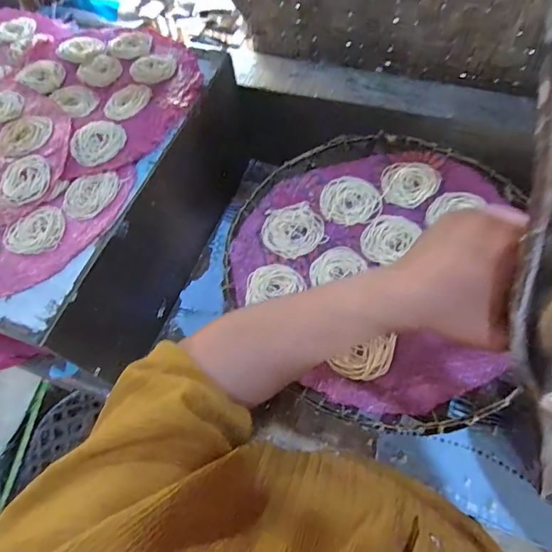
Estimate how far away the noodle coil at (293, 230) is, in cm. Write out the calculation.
Edge pixels: (260, 231), (324, 231)
True size ≈ 8.2 cm
Size in the image = 324 − 260 = 64 px
Focal length ≈ 410 px
Depth = focal length × true size ÷ size in the image = 410 × 8.2 ÷ 64 = 52.5 cm
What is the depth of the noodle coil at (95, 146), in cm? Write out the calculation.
Edge pixels: (69, 142), (125, 142)
True size ≈ 7.8 cm
Size in the image = 125 − 69 = 56 px
Depth = focal length × true size ÷ size in the image = 410 × 7.8 ÷ 56 = 57.1 cm
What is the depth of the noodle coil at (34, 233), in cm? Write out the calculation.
Edge pixels: (5, 248), (64, 216)
True size ≈ 8.4 cm
Size in the image = √((64 − 5)² + (248 − 216)²) = 67 px
Depth = focal length × true size ÷ size in the image = 410 × 8.4 ÷ 67 = 51.4 cm
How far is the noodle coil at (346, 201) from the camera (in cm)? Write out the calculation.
Edge pixels: (319, 201), (382, 201)
True size ≈ 8.2 cm
Size in the image = 382 − 319 = 63 px
Depth = focal length × true size ÷ size in the image = 410 × 8.2 ÷ 63 = 53.4 cm
